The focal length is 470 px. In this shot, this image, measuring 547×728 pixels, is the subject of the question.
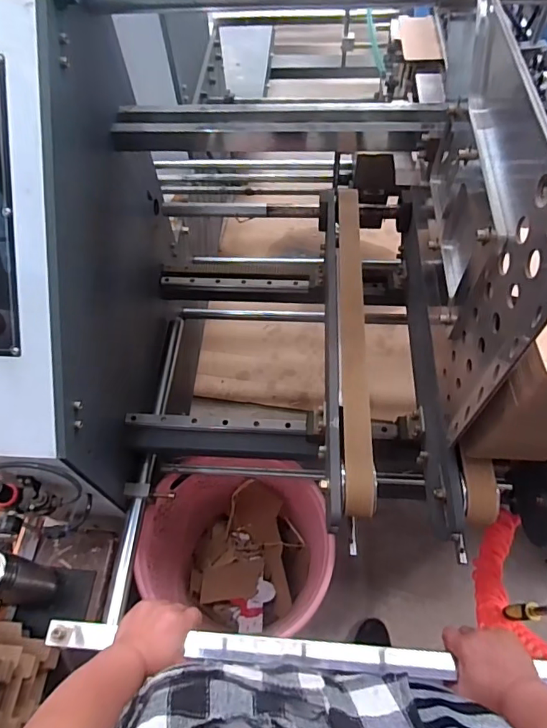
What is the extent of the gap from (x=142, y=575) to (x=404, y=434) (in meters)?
0.596

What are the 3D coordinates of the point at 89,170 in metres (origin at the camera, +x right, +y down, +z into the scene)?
(-0.289, -0.304, 0.735)

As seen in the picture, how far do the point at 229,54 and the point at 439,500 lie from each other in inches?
82.92

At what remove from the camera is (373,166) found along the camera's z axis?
1.057 meters

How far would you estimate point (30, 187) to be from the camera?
0.641 meters

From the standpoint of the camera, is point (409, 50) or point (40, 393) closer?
point (40, 393)

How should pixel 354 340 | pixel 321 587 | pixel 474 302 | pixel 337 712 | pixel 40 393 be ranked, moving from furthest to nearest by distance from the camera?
pixel 321 587, pixel 354 340, pixel 40 393, pixel 474 302, pixel 337 712

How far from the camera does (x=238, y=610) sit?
44.63 inches

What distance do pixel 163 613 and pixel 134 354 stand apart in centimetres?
53.2

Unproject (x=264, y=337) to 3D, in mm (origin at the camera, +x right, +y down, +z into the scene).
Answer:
(-33, -91, 1639)

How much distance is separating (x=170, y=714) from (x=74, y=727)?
0.171m

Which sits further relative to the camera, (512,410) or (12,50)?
(12,50)

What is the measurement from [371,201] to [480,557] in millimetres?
869

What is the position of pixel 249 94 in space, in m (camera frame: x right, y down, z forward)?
(-0.105, -1.165, 2.028)

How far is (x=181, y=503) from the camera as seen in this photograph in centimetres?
112.0

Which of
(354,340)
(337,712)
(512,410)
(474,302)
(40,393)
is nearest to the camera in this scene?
(337,712)

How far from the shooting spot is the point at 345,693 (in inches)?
12.77

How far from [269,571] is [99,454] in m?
0.598

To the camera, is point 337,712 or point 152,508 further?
point 152,508

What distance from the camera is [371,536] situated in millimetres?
1321

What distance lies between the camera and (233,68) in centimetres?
203.0

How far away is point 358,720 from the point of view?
297 millimetres

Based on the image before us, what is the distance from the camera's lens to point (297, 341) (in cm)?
163.6
